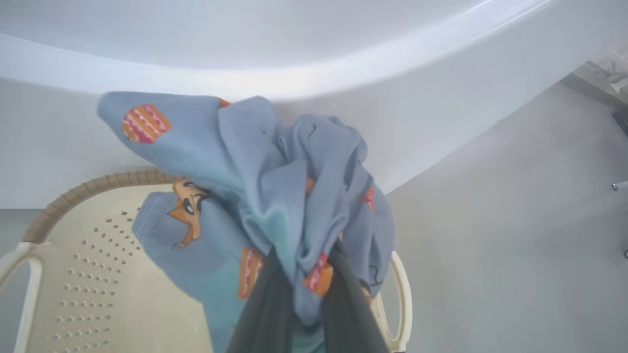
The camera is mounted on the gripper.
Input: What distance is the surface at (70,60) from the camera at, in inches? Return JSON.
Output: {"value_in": 5.0}
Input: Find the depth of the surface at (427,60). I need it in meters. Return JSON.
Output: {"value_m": 0.155}
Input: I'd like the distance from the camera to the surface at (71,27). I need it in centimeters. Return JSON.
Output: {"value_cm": 11.6}
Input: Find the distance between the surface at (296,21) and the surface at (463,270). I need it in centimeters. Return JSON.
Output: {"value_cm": 51.7}
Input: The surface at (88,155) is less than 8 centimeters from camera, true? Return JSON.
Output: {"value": false}
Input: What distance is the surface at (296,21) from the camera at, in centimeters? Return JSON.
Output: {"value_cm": 13.6}
